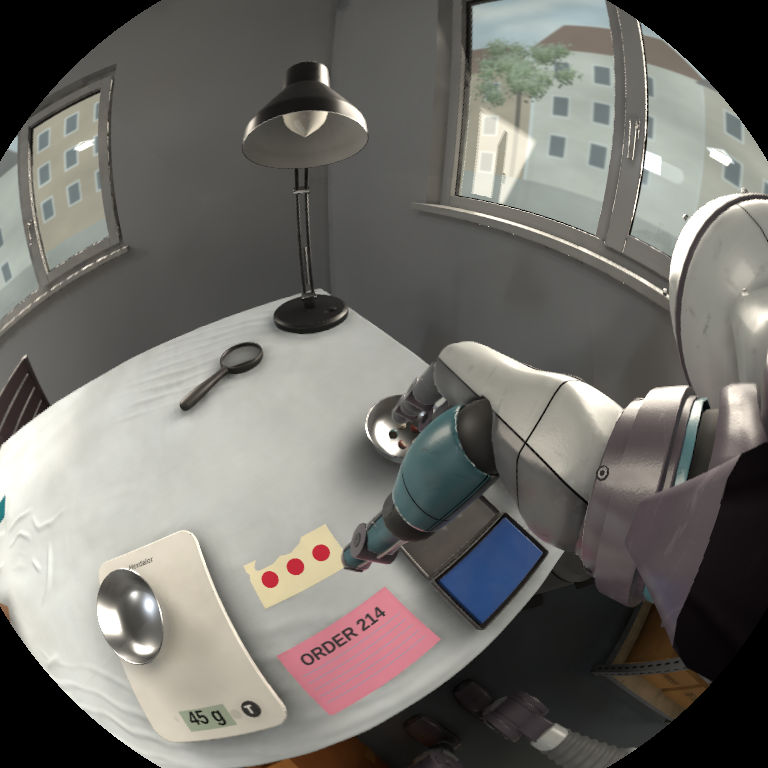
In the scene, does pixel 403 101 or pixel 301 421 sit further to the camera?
pixel 403 101

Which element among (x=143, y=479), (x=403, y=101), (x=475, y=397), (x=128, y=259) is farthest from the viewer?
(x=128, y=259)

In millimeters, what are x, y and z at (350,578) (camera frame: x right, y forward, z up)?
(-31, 203, -182)

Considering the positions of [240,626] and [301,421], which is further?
[301,421]

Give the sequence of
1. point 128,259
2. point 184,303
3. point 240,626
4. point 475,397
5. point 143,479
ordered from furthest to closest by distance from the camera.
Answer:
point 184,303, point 128,259, point 143,479, point 240,626, point 475,397

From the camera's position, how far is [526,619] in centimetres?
61.3

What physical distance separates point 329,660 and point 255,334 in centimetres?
54.7

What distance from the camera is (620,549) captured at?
0.110 ft

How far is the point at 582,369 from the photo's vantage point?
678mm

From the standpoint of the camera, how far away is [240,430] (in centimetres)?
32.5

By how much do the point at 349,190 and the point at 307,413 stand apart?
4.676 feet

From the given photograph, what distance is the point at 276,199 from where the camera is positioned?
1.234 meters

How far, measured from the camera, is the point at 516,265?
2.410 ft

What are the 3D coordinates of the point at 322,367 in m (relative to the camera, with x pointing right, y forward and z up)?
(-0.101, 0.433, 0.027)

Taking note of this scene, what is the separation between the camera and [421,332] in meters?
1.263

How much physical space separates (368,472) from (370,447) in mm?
36

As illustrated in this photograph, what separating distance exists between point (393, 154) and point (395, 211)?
28.5cm

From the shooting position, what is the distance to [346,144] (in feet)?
0.768

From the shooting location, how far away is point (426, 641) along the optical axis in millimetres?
156

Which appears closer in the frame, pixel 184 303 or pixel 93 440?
pixel 93 440

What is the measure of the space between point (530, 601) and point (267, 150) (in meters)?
1.335

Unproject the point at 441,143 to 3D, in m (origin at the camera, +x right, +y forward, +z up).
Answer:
(0.229, 0.743, 0.957)

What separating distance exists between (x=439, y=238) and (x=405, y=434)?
89.7 centimetres
